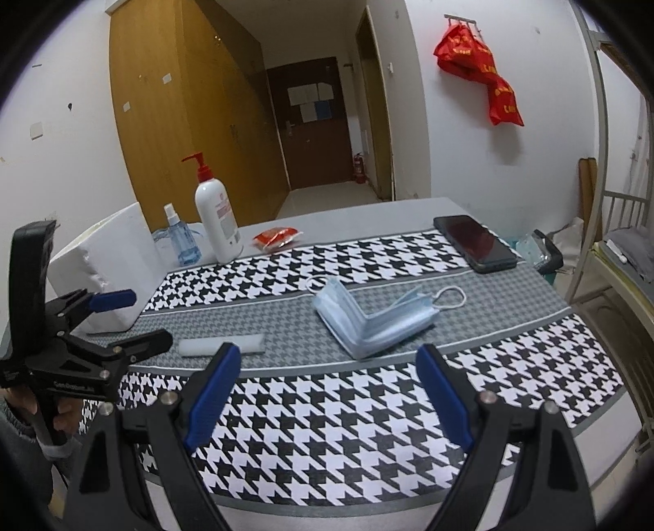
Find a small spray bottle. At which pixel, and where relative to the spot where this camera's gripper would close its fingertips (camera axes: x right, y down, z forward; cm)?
(180, 241), offset (-28.7, -10.7, 29.4)

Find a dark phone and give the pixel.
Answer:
(474,243)

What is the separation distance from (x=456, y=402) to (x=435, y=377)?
0.019 metres

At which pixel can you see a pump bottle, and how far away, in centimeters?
[217, 221], 37.5 centimeters

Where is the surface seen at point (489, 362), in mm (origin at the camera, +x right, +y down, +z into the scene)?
(144, 76, 180)

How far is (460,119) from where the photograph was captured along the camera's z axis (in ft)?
3.202

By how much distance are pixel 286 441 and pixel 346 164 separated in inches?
153.73

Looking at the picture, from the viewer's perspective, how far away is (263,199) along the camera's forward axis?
7.971 feet

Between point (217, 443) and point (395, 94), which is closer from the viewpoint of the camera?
point (217, 443)

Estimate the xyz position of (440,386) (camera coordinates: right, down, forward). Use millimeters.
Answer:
(44, 42, 84)

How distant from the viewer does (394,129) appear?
159.1 centimetres

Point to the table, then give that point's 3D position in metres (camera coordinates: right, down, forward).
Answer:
(360,210), at (0.069, -0.141, 0.511)

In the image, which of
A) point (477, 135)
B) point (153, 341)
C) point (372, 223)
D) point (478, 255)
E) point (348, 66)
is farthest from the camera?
point (348, 66)

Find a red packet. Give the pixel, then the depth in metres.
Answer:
(276, 238), 0.410 metres

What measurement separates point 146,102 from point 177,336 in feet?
5.291

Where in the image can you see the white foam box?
[108, 266]

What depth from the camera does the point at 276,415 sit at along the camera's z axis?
0.180m

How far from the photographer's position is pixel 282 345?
24.5 centimetres

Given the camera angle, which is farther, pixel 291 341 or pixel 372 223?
pixel 372 223

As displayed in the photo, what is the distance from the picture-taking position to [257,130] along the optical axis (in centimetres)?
235.4

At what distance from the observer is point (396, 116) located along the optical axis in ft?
4.806

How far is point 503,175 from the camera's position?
1122 mm

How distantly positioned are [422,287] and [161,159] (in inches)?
64.37
